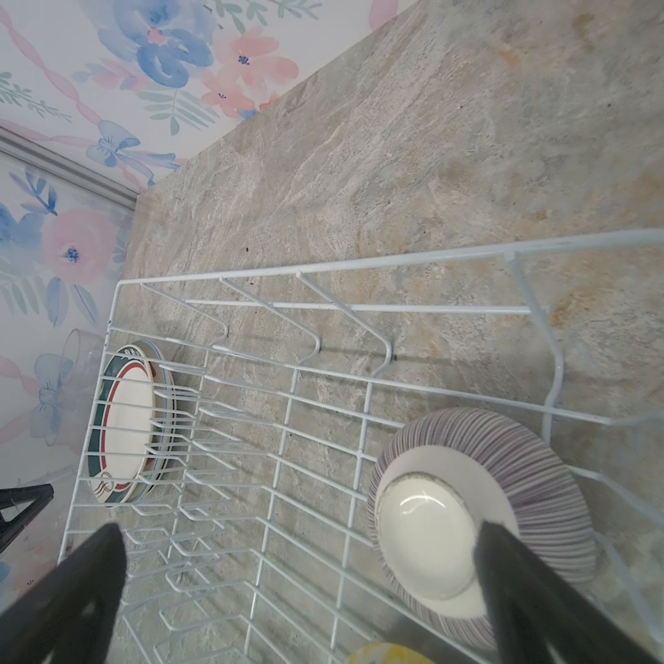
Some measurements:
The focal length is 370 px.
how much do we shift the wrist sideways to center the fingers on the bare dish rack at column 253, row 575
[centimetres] left by 4.1 cm
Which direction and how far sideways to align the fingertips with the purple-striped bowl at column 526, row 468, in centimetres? right by 10.5 cm
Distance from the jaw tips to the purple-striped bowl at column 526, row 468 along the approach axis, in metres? 0.062 m
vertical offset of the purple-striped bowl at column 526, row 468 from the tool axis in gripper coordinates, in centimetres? down by 4.1 cm
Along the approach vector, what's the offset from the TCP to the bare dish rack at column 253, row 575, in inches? 6.1 in
